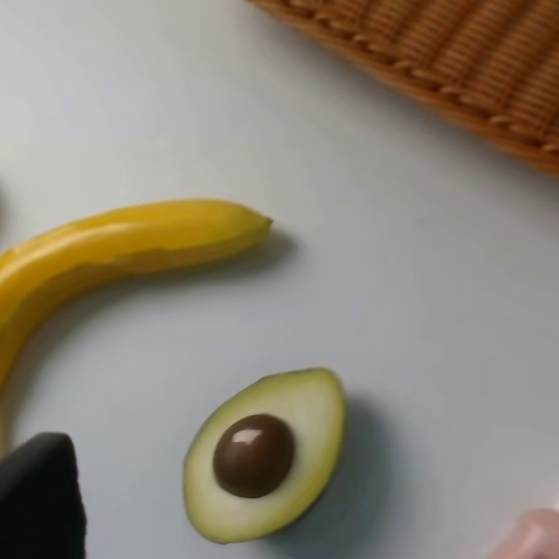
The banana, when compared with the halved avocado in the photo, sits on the left.
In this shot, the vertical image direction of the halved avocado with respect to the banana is down.
